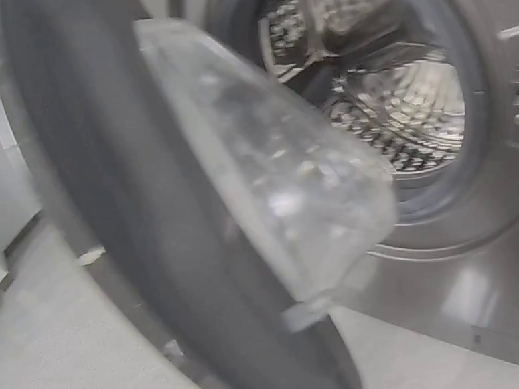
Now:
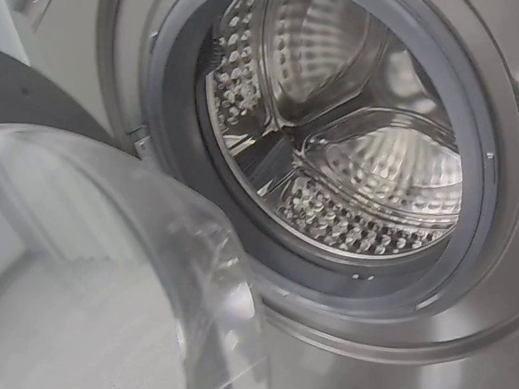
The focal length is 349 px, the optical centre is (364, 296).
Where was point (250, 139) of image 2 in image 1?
[296, 68]
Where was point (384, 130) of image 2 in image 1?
[419, 62]
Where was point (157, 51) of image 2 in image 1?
[224, 5]
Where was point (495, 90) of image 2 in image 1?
[485, 44]
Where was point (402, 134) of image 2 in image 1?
[435, 67]
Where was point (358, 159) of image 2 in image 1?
[394, 87]
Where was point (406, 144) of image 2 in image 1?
[440, 75]
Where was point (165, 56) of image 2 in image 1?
[231, 7]
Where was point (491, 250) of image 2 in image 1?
[482, 164]
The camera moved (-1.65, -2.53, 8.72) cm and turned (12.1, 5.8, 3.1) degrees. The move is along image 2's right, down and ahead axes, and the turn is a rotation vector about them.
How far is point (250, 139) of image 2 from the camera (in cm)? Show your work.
In image 1: (296, 68)
Lens distortion: too large to triangulate
Depth by eye ≈ 53.1 cm
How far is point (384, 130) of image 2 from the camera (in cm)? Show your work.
In image 1: (419, 62)
Lens distortion: too large to triangulate
Depth by eye ≈ 49.9 cm
